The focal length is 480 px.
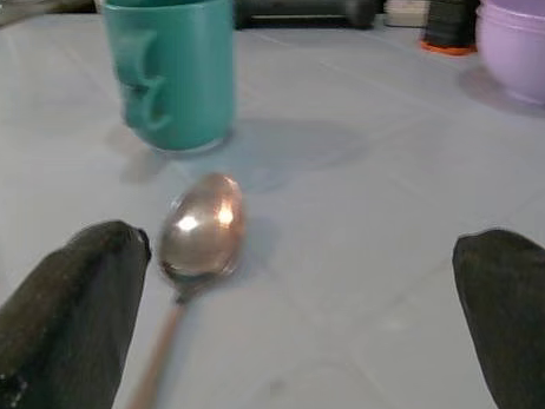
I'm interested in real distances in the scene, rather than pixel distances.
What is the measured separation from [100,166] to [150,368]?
17.2 cm

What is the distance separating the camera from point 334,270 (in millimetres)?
214

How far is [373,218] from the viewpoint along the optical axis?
0.250 meters

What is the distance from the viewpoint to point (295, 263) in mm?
219

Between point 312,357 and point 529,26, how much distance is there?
30.6 cm

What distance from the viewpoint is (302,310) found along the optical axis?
19.3cm

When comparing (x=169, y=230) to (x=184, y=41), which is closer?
(x=169, y=230)

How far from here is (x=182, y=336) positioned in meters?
0.182

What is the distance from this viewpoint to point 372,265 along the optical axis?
8.55 inches

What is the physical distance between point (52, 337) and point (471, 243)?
76mm

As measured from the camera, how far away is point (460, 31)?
49.6 centimetres

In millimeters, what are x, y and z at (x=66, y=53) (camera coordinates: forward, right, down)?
(551, -238, -174)

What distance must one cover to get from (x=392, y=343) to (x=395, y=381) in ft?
0.056

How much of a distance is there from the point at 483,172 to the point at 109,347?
270mm

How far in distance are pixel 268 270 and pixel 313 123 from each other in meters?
0.174

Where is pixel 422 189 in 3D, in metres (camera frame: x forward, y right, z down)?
(0.277, 0.087, -0.009)

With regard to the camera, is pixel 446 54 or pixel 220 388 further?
pixel 446 54

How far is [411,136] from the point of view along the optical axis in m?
0.340

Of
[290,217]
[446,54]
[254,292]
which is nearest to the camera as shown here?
[254,292]

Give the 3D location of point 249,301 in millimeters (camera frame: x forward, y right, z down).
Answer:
(199, -10, 41)

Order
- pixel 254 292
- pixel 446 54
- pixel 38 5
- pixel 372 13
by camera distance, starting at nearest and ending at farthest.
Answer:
pixel 254 292 → pixel 446 54 → pixel 372 13 → pixel 38 5

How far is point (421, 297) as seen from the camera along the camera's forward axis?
19.9cm
